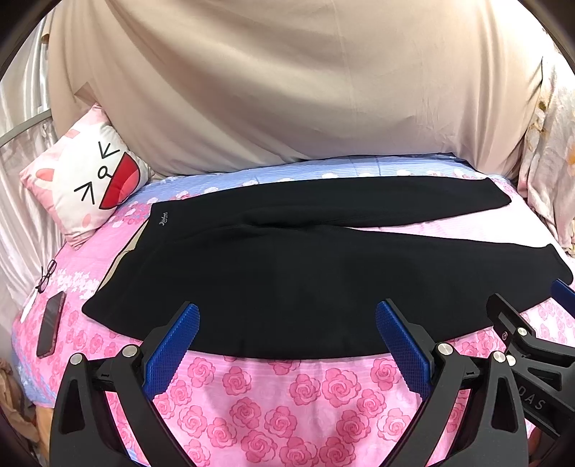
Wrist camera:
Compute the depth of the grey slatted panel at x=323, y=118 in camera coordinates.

not in the image

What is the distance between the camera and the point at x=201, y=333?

24.0cm

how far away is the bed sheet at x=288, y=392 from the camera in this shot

18.4cm

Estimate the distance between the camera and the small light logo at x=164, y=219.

45.1cm

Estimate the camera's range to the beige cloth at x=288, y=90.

38.2cm

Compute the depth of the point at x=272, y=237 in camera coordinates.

35.1cm

